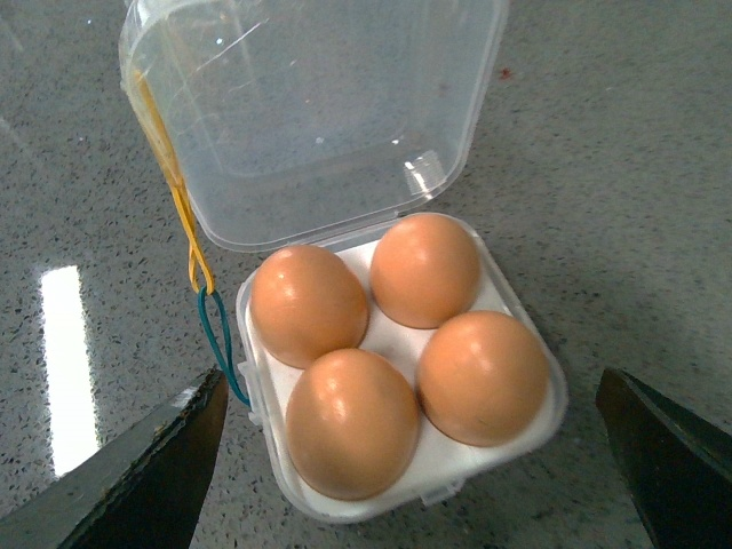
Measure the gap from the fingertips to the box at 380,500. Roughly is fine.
58 mm
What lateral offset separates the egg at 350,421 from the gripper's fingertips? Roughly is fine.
12 mm to the left
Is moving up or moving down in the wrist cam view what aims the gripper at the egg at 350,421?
down
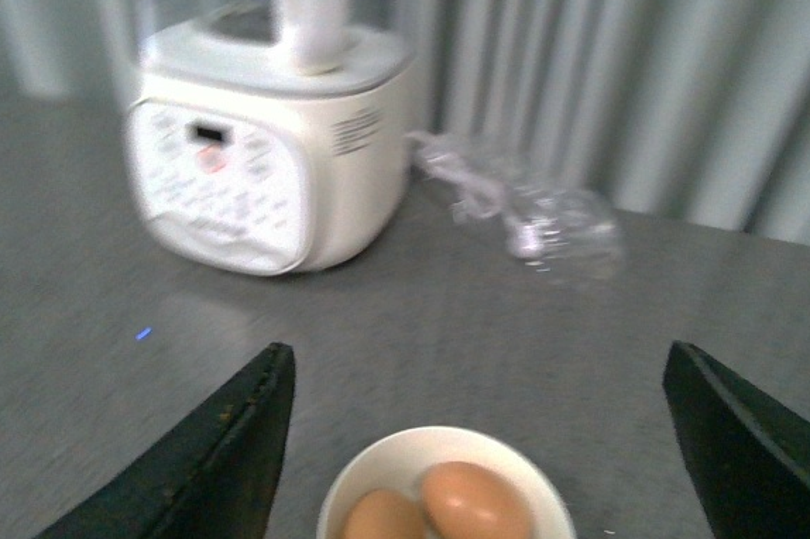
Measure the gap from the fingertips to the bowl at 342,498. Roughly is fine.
206 mm
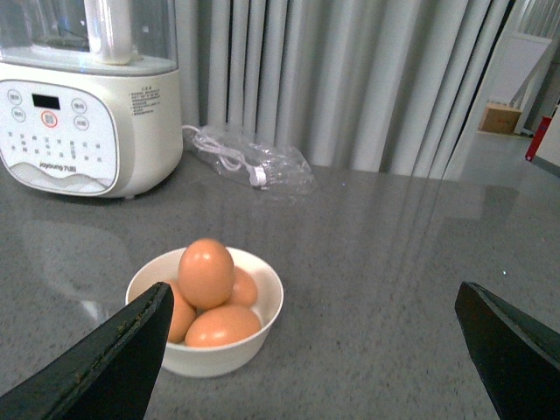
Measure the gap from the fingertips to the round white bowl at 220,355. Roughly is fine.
153 mm
